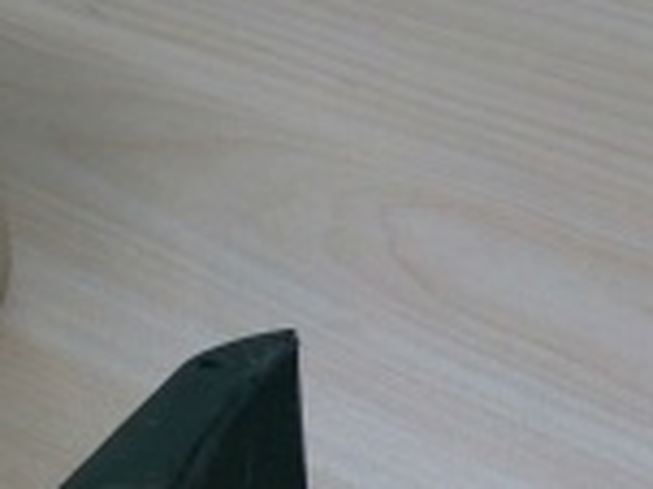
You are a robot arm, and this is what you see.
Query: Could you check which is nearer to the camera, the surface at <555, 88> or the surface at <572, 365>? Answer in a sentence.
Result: It's the surface at <572, 365>.
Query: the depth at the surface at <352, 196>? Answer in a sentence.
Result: It's roughly 23.8 cm from the lens.
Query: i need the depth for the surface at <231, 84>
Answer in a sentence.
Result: The depth is 27.5 cm.
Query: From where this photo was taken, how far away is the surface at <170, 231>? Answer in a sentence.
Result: It's about 23.3 cm away.
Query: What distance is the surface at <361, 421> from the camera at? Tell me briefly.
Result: Estimated at 18.9 cm.
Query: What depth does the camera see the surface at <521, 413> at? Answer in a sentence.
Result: It's about 18.5 cm away.
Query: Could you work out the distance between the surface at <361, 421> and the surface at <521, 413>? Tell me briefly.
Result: Best guess: 3.2 cm.
